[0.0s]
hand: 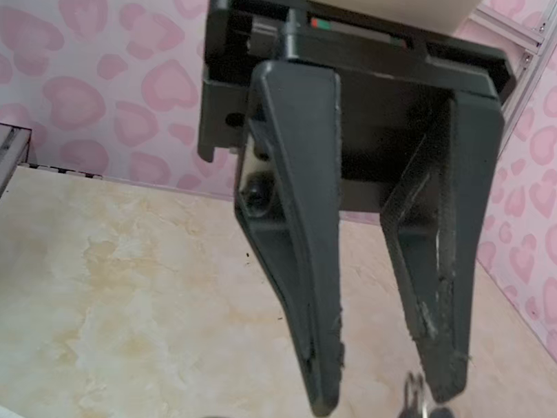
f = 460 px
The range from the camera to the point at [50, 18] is 68.5 cm.
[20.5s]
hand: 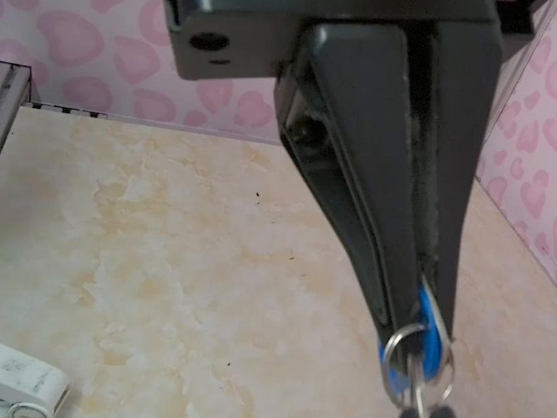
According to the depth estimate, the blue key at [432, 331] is 10.8 cm from the camera.
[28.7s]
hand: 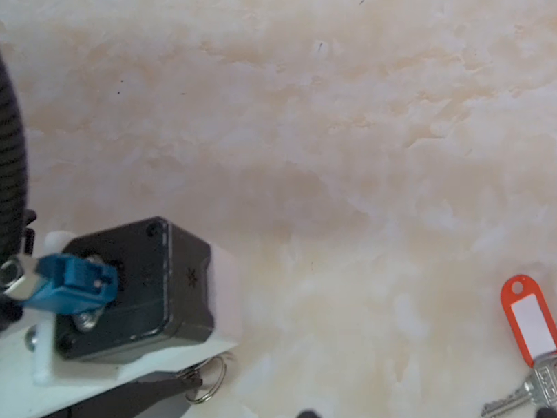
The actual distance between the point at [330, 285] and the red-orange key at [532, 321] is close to 11.4 cm.
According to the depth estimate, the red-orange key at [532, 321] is 21.9 cm from the camera.
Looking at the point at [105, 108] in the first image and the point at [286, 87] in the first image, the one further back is the point at [105, 108] in the first image.
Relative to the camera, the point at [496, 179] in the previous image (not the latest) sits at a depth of 84.5 cm.
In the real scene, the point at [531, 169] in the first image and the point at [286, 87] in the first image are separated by 80.1 cm, point to point.
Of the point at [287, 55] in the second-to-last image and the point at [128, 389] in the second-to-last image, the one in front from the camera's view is the point at [287, 55] in the second-to-last image.
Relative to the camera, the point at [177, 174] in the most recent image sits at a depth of 33.4 cm.
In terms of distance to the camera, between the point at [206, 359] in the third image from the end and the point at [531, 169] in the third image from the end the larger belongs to the point at [531, 169] in the third image from the end.
